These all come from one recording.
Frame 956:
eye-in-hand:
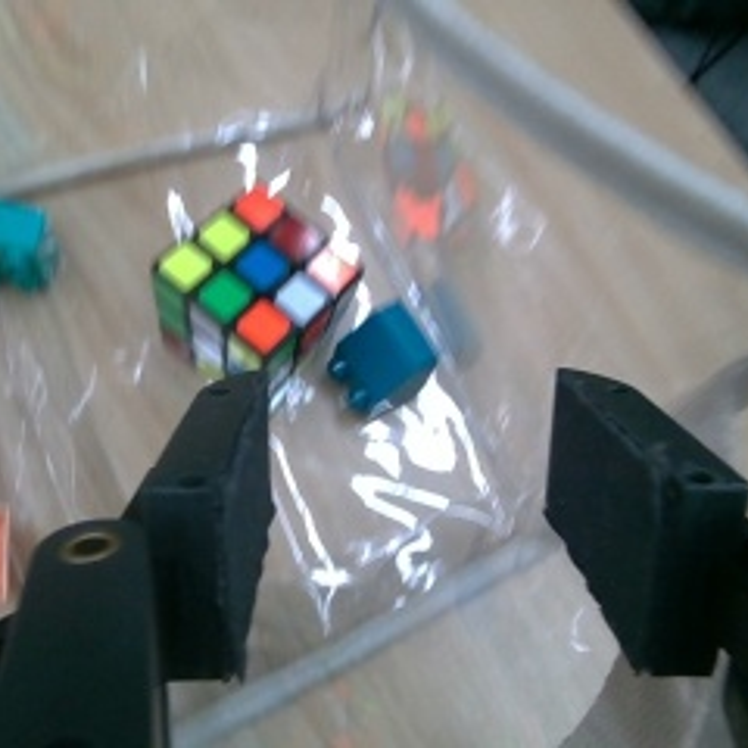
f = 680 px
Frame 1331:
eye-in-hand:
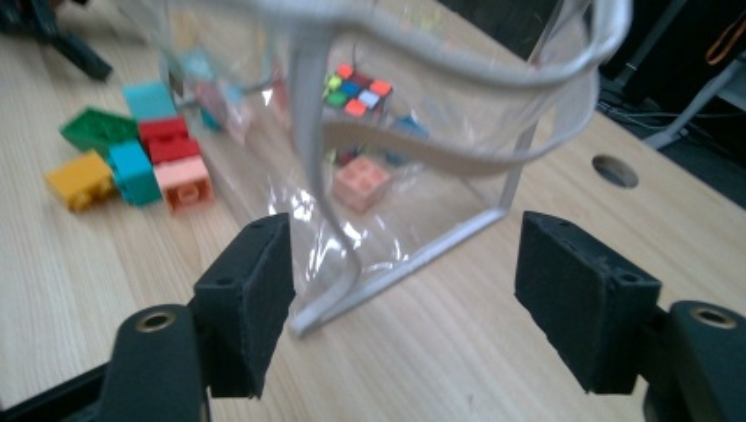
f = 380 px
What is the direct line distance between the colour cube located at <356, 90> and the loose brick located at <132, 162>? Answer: 16.8cm
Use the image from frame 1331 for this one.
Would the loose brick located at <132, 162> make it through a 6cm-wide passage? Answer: yep
